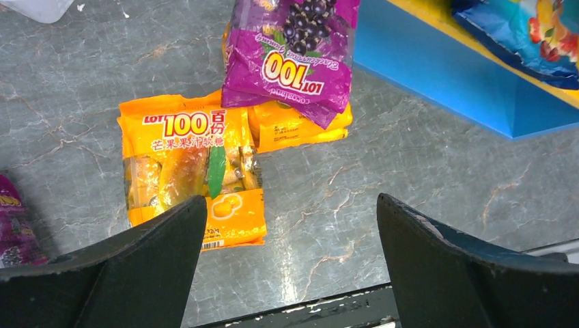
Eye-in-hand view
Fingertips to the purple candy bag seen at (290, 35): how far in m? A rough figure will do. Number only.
0.21
